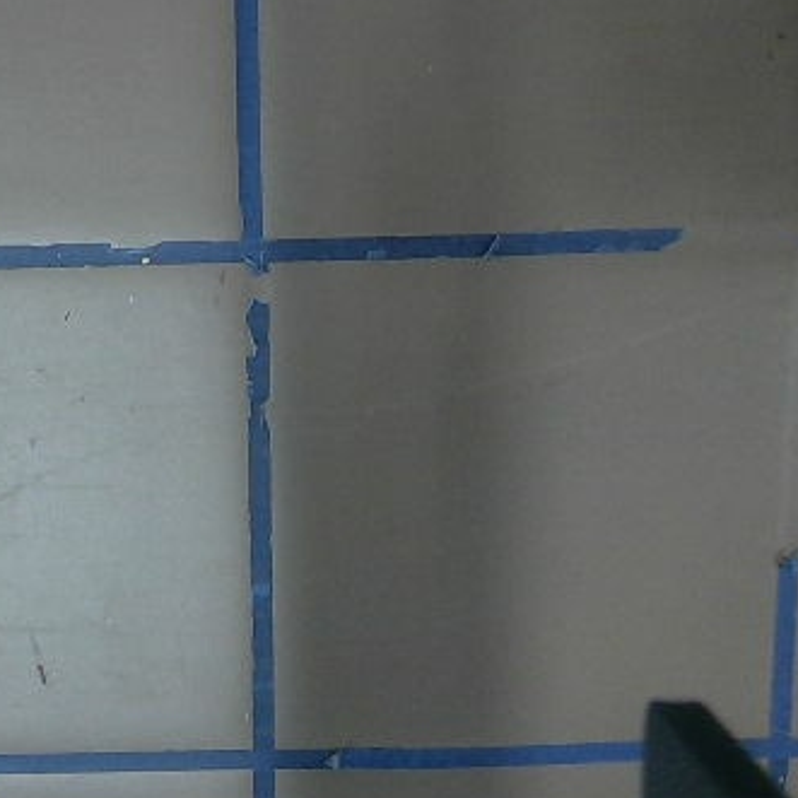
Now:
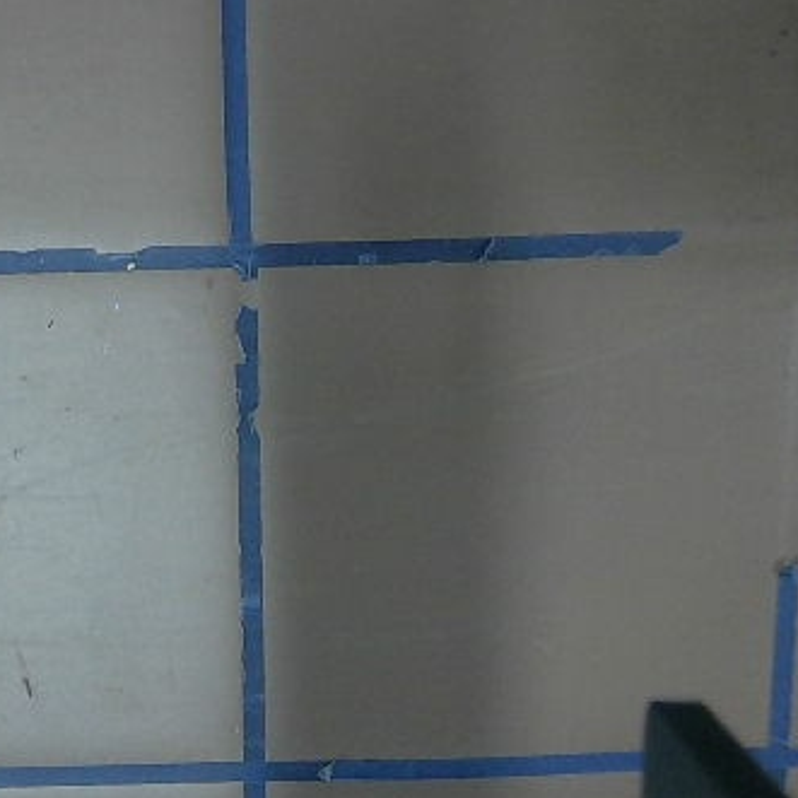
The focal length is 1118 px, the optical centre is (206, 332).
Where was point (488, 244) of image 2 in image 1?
[493, 241]
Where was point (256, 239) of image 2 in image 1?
[268, 235]
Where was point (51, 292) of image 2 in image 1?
[68, 286]
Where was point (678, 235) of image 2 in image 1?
[679, 232]
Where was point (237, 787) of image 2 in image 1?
[246, 774]
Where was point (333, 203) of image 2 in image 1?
[343, 200]
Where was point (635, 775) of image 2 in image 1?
[637, 766]
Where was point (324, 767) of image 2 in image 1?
[331, 755]
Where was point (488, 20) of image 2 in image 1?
[493, 22]
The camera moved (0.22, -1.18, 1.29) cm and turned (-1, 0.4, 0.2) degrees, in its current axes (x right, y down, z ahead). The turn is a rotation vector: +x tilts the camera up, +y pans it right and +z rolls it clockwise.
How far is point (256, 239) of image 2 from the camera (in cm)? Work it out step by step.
Same point in image 1: (268, 235)
Lens distortion: small
Corrected for the turn = (268, 235) rotated by (1, -0.4, -0.2) degrees = (260, 215)
Shift in y = 215 - 239 = -24 px
Pixels from centre = 215 - 332 = -117 px
Depth = (focal length * move down - pixels from centre * move ahead) / shift = (1118 * (-1.18) - (-117) * 1.29) / (-24) = (-1319.24 - (-150.93)) / (-24) = -1168.31 / (-24) = 48.7 cm
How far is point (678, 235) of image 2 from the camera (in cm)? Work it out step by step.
Same point in image 1: (679, 232)
Lens distortion: small
Corrected for the turn = (679, 232) rotated by (1, -0.4, -0.2) degrees = (670, 211)
Shift in y = 211 - 235 = -24 px
Pixels from centre = 211 - 332 = -121 px
Depth = (focal length * move down - pixels from centre * move ahead) / shift = (1118 * (-1.18) - (-121) * 1.29) / (-24) = (-1319.24 - (-156.09)) / (-24) = -1163.15 / (-24) = 48.5 cm
